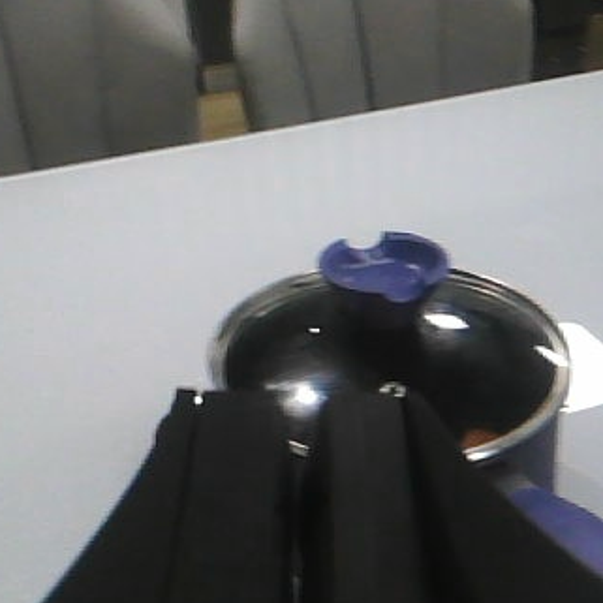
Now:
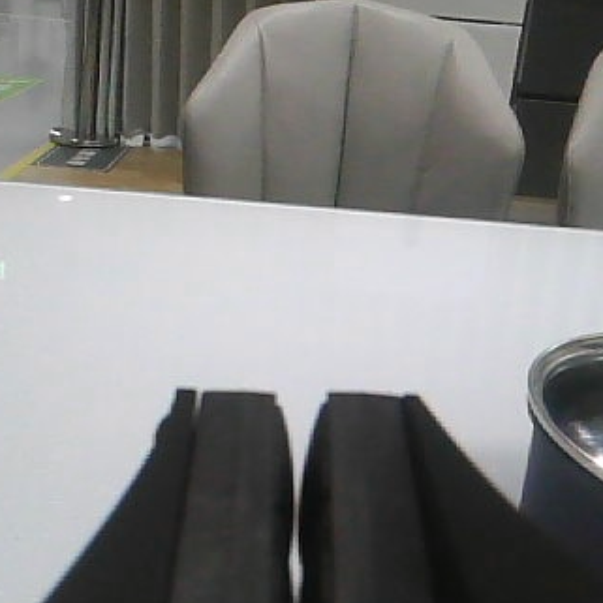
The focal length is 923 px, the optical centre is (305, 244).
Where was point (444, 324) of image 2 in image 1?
[148, 274]
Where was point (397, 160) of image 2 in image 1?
[74, 87]
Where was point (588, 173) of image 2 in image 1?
[259, 59]
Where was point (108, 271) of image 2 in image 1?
out of view
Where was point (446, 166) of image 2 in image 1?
[123, 82]
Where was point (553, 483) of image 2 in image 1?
hidden
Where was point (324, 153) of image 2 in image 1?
out of view
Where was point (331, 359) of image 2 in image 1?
[46, 349]
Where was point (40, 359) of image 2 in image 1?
out of view
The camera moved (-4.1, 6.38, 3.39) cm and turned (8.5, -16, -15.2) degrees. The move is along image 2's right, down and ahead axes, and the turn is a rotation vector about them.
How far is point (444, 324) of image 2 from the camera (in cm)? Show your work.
In image 1: (148, 274)
Lens distortion: small
With the camera's turn undone = (148, 274) rotated by (-8.5, 16, 15.2) degrees = (384, 403)
Parallax in y = 403 − 324 = 79 px
Pixels from centre = 403 − 244 = 159 px
Depth = (focal length × move down − pixels from centre × move ahead) ÷ parallax = (923 × 6.38 − 159 × 3.39) ÷ 79 = (5888.74 − 539.01) ÷ 79 = 5349.73 ÷ 79 = 67.7 cm
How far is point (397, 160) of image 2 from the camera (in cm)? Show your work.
In image 1: (74, 87)
Lens distortion: small
With the camera's turn undone = (74, 87) rotated by (-8.5, 16, 15.2) degrees = (365, 208)
Parallax in y = 208 − 160 = 48 px
Pixels from centre = 208 − 244 = -36 px
Depth = (focal length × move down − pixels from centre × move ahead) ÷ parallax = (923 × 6.38 − (-36) × 3.39) ÷ 48 = (5888.74 − (-122.04)) ÷ 48 = 6010.78 ÷ 48 = 125.2 cm
